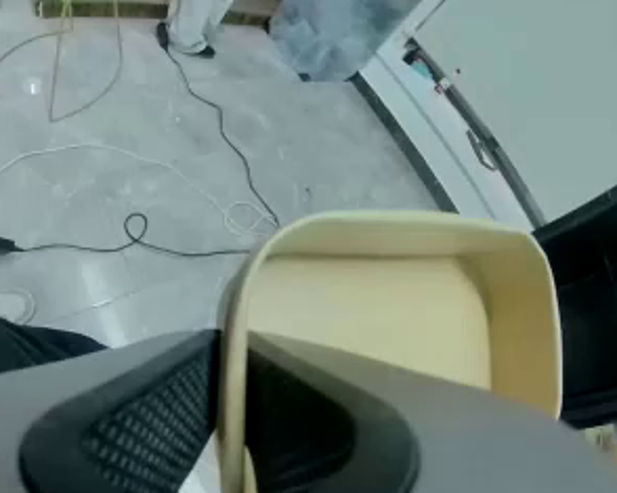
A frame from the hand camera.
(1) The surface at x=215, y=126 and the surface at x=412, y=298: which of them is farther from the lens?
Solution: surface at x=215, y=126
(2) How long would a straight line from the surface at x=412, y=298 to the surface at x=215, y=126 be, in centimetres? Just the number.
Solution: 122.1
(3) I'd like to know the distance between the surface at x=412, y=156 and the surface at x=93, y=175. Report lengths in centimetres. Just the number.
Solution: 184.5
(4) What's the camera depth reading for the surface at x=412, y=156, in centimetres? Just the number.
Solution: 202.3
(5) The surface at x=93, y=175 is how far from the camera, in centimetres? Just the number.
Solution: 82.3
